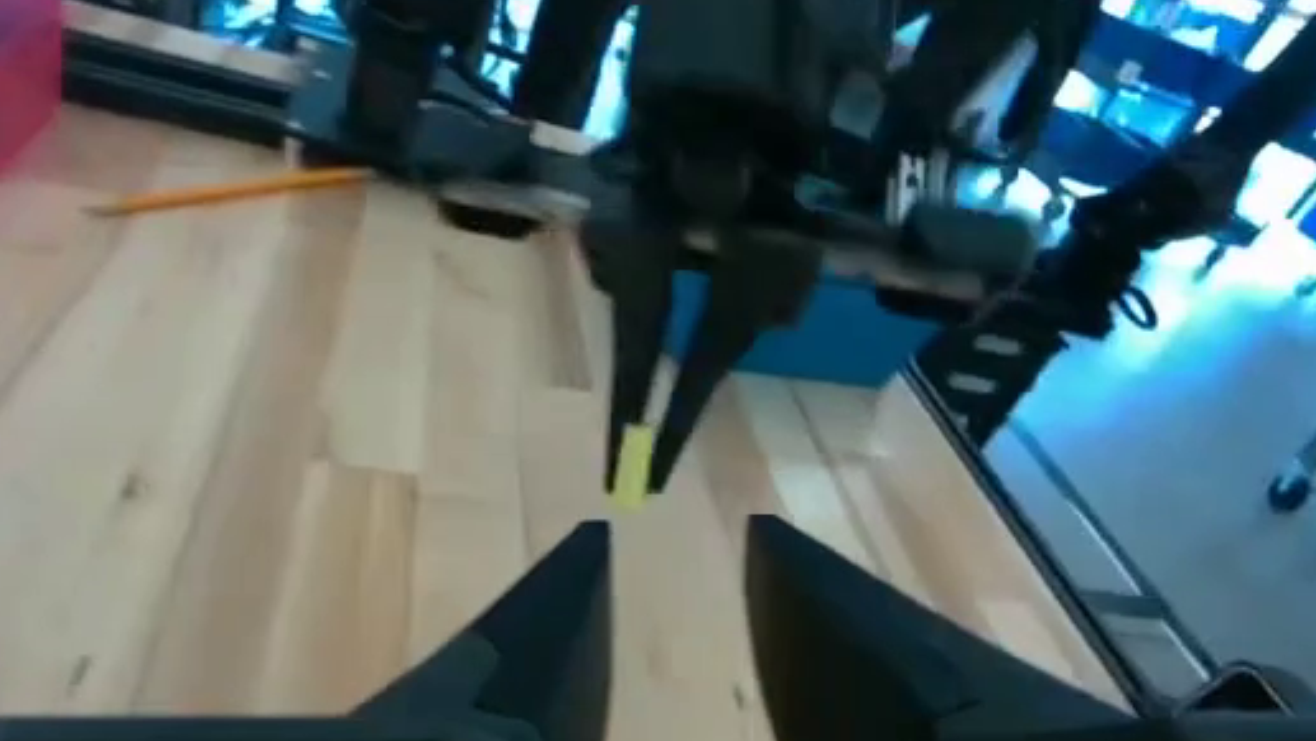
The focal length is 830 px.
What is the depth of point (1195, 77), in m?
3.723
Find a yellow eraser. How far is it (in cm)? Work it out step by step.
Position in the image: (637, 436)
Edges: (627, 507), (641, 427)
Size in pixels = sqrt((641 - 627)^2 + (507 - 427)^2) = 81 px
Real size ≈ 2.3 cm
Depth = focal length * real size / size in pixels = 830 * 2.3 / 81 = 23.6 cm
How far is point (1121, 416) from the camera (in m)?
2.781
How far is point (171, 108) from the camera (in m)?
0.521
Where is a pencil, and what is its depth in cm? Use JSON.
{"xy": [192, 197], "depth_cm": 45.8}
